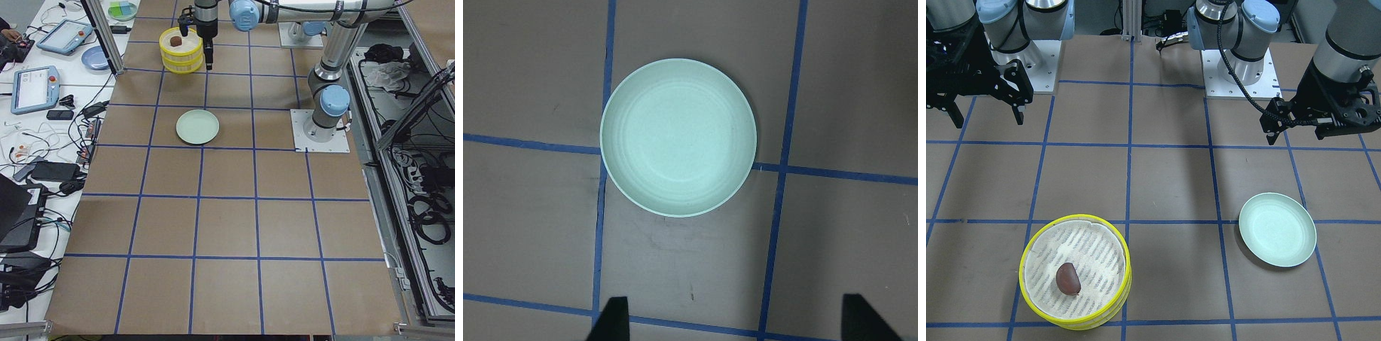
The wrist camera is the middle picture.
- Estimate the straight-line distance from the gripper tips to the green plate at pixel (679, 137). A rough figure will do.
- 32 cm
